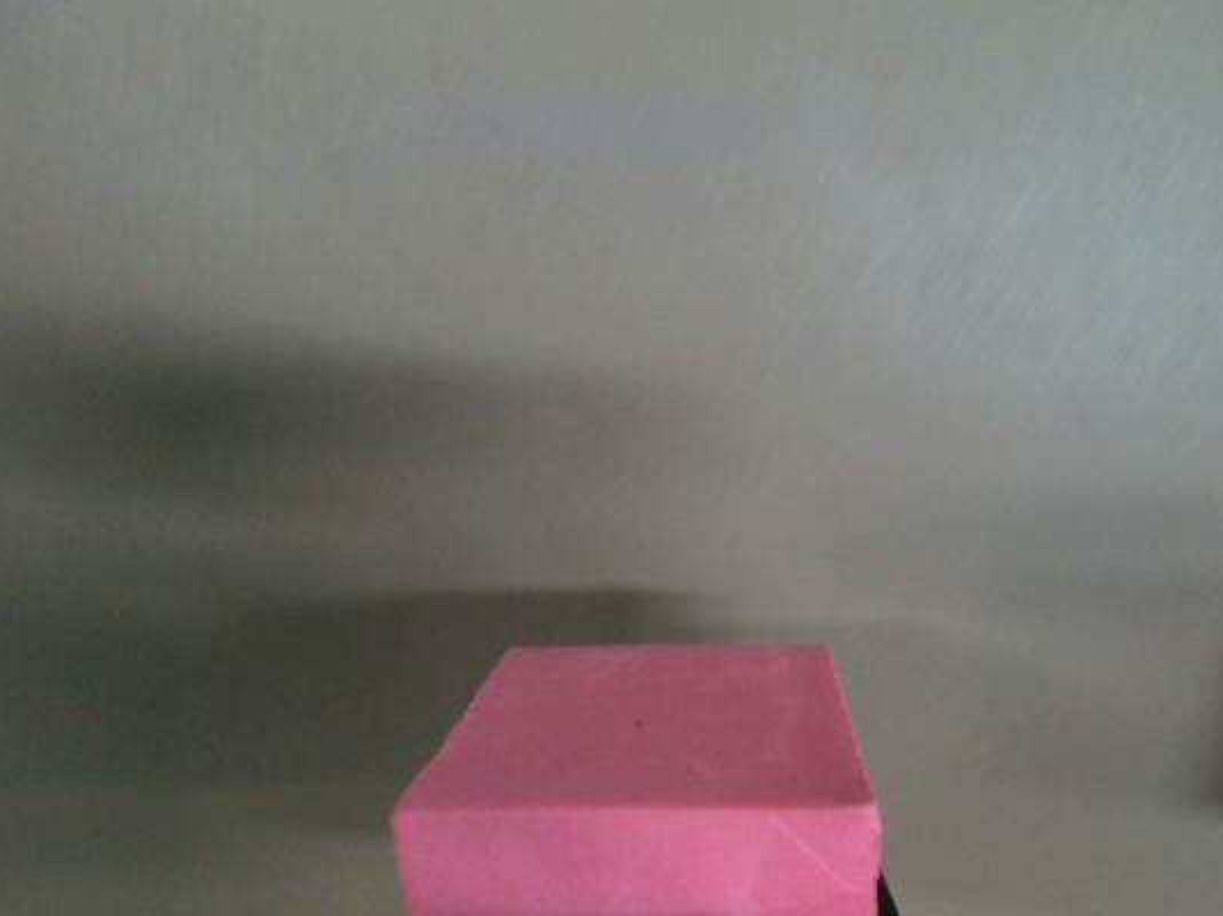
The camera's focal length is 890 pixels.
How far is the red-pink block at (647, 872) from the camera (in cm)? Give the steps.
True size: about 5.9 cm
Edges: (401, 872), (878, 872)
Size in the image = 878 - 401 = 477 px
Distance = focal length * true size / size in the image = 890 * 5.9 / 477 = 11.0 cm
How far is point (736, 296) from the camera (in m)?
0.203
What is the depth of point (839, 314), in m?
0.206
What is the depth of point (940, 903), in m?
0.247
